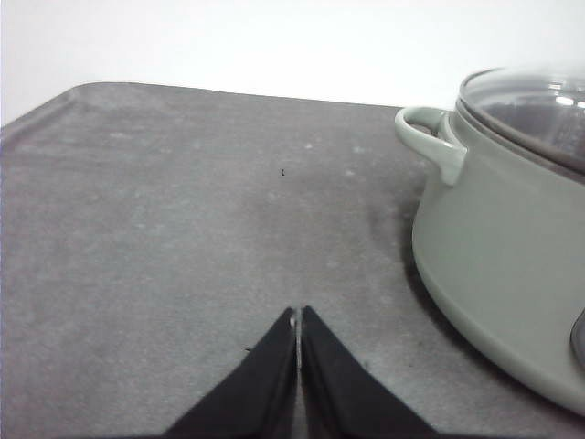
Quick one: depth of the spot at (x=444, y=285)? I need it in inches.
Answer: 10.4 in
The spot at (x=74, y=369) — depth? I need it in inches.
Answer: 9.4 in
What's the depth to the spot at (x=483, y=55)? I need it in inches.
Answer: 27.1 in
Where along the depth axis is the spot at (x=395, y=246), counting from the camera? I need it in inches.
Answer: 14.5 in
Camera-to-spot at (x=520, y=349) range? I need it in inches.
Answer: 8.9 in
